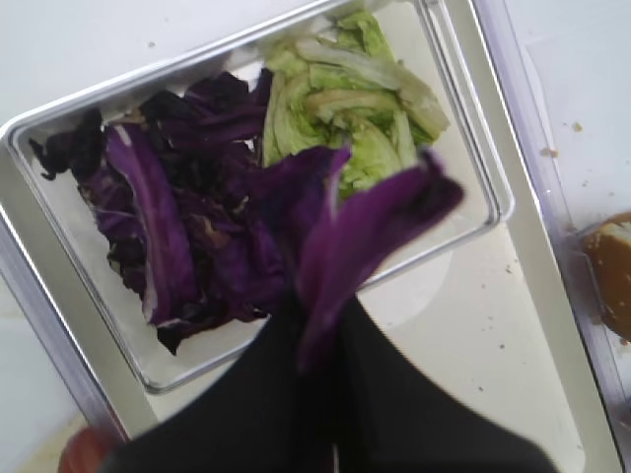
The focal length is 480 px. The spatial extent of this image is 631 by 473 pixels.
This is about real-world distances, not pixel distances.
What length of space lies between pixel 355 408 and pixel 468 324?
250 mm

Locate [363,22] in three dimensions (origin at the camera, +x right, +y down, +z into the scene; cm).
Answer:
(2.4, -9.7, 24.6)

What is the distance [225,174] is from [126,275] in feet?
0.22

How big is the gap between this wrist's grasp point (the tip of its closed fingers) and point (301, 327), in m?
0.03

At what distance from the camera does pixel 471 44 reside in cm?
27.5

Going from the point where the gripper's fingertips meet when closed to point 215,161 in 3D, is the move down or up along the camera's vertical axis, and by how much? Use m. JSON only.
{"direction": "up", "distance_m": 0.054}

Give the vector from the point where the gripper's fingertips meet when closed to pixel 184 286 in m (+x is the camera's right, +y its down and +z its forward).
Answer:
(-0.064, 0.007, 0.111)

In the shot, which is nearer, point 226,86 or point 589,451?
point 226,86

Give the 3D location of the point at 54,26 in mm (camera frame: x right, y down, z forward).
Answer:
(-126, -91, 236)

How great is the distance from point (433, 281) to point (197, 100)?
0.558 ft

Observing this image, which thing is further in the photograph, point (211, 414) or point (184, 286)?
point (184, 286)

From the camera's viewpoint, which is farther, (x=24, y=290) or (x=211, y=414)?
(x=24, y=290)

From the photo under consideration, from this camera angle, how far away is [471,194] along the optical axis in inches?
11.37

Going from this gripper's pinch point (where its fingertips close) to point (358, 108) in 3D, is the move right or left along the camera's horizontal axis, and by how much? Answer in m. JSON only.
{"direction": "right", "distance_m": 0.020}

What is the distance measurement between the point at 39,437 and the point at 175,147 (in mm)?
173

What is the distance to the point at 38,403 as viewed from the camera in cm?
25.7

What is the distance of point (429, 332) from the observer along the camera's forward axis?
296 millimetres

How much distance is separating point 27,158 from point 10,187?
45 mm

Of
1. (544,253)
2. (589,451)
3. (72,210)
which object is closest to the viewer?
(72,210)

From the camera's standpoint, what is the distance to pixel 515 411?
31.6cm

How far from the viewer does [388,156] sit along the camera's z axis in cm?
24.6

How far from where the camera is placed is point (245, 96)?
24.6 centimetres

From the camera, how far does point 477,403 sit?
1.014 feet

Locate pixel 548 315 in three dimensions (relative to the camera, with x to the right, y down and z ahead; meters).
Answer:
(0.146, 0.064, 0.306)

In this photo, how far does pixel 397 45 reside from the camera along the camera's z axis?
268 millimetres

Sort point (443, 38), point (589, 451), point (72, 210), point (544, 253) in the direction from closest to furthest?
point (72, 210) → point (443, 38) → point (544, 253) → point (589, 451)

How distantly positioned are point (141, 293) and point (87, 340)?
0.05 meters
